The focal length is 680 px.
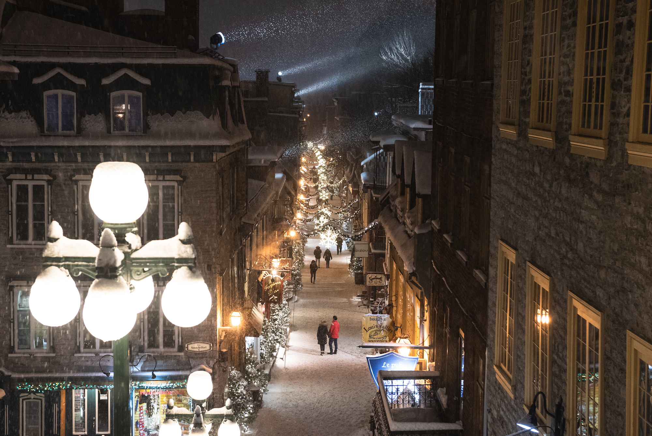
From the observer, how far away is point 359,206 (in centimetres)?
5466

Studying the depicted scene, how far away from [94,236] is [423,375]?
9863 millimetres

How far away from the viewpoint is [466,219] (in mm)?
12992

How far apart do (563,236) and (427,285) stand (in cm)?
1167

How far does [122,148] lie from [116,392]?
14639 mm

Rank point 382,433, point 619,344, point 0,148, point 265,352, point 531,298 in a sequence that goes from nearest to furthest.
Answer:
point 619,344
point 531,298
point 382,433
point 0,148
point 265,352

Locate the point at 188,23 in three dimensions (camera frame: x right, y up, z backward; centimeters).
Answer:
(-476, 673, -2344)

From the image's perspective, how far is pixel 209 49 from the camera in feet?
67.9

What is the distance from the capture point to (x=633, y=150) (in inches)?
193

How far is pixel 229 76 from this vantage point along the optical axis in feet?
66.0

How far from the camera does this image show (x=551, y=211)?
7230mm

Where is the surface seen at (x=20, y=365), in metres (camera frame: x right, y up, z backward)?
(-8.78, -4.23, -19.45)

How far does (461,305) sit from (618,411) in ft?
25.2

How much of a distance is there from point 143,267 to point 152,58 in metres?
14.8

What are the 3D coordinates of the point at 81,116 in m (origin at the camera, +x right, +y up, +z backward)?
(-6.83, 2.83, -18.86)

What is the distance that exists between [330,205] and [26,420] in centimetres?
3726

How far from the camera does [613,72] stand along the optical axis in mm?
5355

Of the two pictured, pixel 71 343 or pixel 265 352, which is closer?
pixel 71 343

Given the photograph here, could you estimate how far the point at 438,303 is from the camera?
1664cm

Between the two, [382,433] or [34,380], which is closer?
[382,433]

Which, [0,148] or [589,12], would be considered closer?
[589,12]

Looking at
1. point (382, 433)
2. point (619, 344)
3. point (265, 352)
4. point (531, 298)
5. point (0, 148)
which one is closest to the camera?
point (619, 344)

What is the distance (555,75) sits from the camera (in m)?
7.06
